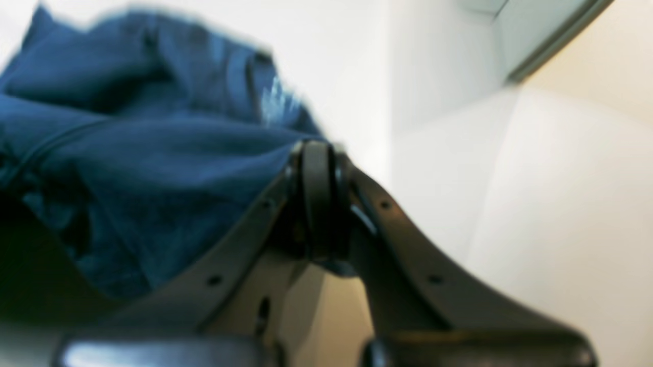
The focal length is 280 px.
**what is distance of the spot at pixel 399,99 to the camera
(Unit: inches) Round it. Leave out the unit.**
14

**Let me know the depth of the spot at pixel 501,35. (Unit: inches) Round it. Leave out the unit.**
15

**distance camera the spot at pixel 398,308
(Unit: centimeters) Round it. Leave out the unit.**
7

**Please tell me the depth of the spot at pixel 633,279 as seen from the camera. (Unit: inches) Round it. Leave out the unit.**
12

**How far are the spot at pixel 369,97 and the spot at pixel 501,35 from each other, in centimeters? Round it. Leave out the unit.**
21

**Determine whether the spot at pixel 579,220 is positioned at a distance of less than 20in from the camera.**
yes

